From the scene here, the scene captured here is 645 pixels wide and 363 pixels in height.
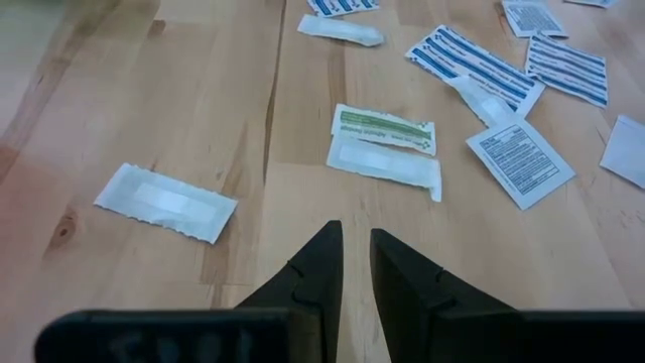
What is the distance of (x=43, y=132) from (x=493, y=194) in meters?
0.236

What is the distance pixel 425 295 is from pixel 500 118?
0.178m

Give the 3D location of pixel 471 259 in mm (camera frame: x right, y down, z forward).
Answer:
(69, 36, 154)

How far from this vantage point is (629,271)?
16.0 cm

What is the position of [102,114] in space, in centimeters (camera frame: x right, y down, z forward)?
(-12.0, -3.7, 17.4)

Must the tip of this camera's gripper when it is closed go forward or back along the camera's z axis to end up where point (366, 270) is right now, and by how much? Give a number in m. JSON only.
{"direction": "forward", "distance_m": 0.036}

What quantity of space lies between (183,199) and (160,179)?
1.6cm

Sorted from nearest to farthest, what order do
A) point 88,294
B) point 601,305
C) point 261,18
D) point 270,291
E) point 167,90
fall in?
point 270,291 → point 88,294 → point 601,305 → point 167,90 → point 261,18

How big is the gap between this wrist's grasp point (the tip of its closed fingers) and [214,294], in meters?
0.066

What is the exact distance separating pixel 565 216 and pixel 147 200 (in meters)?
0.213

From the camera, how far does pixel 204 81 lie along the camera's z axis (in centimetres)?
19.5

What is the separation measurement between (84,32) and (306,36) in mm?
142

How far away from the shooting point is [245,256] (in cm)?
14.3

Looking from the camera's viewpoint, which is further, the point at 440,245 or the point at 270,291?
the point at 440,245

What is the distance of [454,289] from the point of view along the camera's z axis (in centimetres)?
6.5

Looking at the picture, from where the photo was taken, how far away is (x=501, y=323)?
1.58 inches

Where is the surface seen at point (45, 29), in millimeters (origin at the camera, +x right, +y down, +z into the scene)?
(-174, -96, 202)

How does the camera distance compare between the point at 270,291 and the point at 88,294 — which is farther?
the point at 88,294

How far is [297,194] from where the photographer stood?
0.531ft

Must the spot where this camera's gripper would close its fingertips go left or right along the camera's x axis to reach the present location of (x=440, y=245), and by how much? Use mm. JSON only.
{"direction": "right", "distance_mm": 45}

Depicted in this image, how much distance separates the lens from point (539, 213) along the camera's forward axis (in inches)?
6.76

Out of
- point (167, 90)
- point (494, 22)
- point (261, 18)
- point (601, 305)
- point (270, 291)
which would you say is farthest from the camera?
point (494, 22)

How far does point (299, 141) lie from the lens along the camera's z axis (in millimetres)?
179

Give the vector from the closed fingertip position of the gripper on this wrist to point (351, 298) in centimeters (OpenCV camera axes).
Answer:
(0.1, 3.0, 2.9)

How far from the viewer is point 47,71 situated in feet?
0.607

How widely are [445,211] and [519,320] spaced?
13.5cm

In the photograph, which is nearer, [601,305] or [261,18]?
[601,305]
